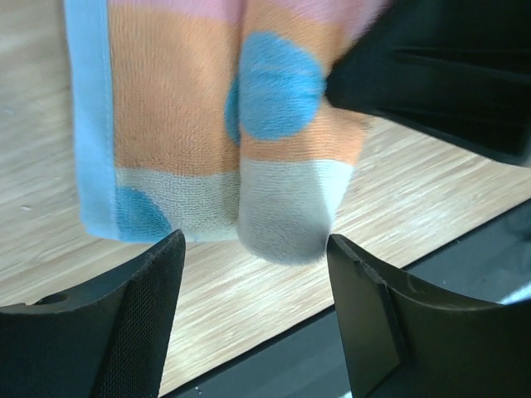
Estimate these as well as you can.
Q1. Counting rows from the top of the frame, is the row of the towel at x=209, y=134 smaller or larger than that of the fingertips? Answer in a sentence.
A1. The row number is smaller for the towel at x=209, y=134.

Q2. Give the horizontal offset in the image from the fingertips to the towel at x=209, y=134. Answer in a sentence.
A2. Relative to the jaws, the side-to-side position of the towel is 0.9 inches left.

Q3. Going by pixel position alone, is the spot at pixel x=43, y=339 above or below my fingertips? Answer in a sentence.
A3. The spot at pixel x=43, y=339 appears below the fingertips in the frame.

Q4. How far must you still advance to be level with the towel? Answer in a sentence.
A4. The fingertips would draw even with the towel after a forward move of 1.6 inches.

